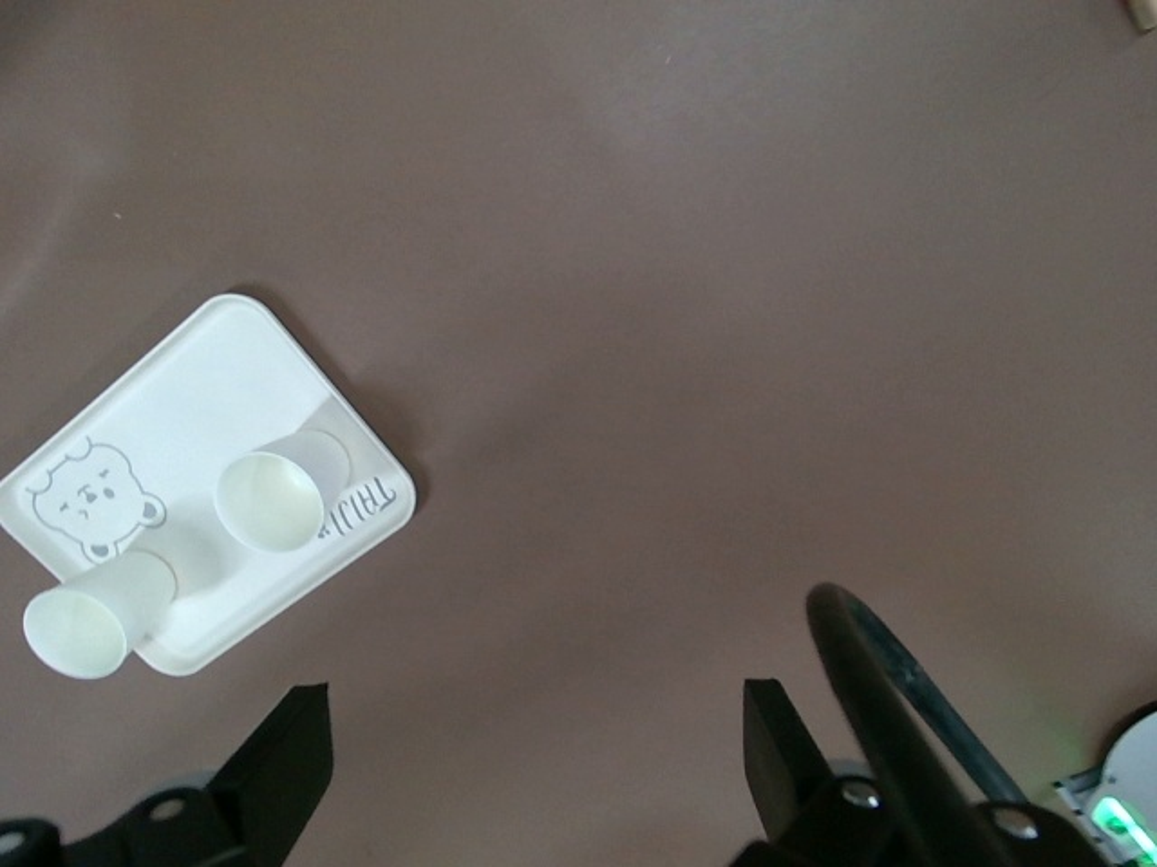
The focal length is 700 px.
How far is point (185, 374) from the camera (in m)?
0.532
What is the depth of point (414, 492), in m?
0.556
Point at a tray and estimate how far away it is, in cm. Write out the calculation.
Position in the image: (226, 383)
Opposite edges: (108, 387), (295, 601)
Apparent span = √((295 − 108)² + (601 − 387)²) = 284 px
Physical span ≈ 22.3 cm
Distance = focal length × physical span ÷ apparent span = 700 × 22.3 ÷ 284 = 55.0 cm
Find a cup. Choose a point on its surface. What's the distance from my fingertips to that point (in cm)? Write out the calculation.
Where the fingertips would meet: at (536, 690), depth ≈ 16.4 cm
Cup: at (82, 624), depth ≈ 50.6 cm
Forward = object depth − fingertip depth = 50.6 − 16.4 = 34.2 cm
Right of the fingertips ≈ -35.4 cm
Down from the fingertips ≈ 7.7 cm
Distance = √(forward² + right² + down²) = √(34.2² + (-35.4)² + 7.7²) = 49.8 cm
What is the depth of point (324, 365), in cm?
52.8
